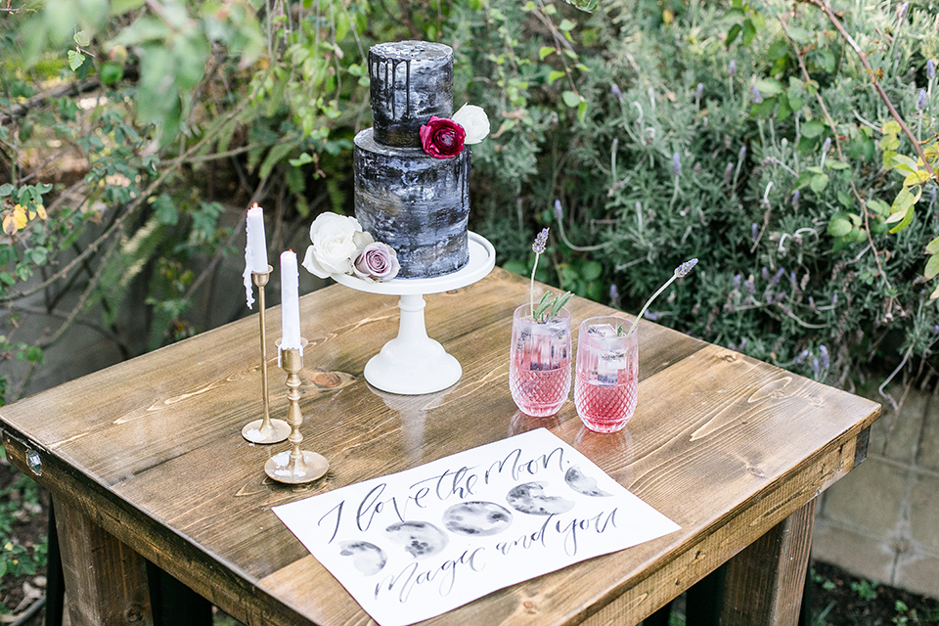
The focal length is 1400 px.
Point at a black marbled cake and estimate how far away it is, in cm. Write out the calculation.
Pixel: (404, 168)
Edge pixels: (400, 41), (422, 276)
Span in the image = √((422 - 400)² + (276 - 41)²) = 236 px
Physical span ≈ 28.6 cm
Distance from the camera = focal length · physical span / span in the image = 1400 · 28.6 / 236 = 169.7 cm
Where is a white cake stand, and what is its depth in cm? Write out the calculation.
Pixel: (413, 339)
Edge pixels: (389, 392), (469, 234)
Span in the image = √((469 - 389)² + (392 - 234)²) = 177 px
Physical span ≈ 22.7 cm
Distance from the camera = focal length · physical span / span in the image = 1400 · 22.7 / 177 = 179.5 cm
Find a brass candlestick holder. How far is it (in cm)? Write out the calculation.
Pixel: (265, 424)
Edge pixels: (261, 273), (267, 441)
Span in the image = √((267 - 261)² + (441 - 273)²) = 168 px
Physical span ≈ 20.0 cm
Distance from the camera = focal length · physical span / span in the image = 1400 · 20.0 / 168 = 166.7 cm
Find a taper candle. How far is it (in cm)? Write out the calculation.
Pixel: (254, 250)
Edge pixels: (250, 307), (256, 202)
Span in the image = √((256 - 250)² + (307 - 202)²) = 105 px
Physical span ≈ 11.6 cm
Distance from the camera = focal length · physical span / span in the image = 1400 · 11.6 / 105 = 154.7 cm
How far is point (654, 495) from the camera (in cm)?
158.4
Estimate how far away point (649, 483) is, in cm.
160.5
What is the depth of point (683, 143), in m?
2.33
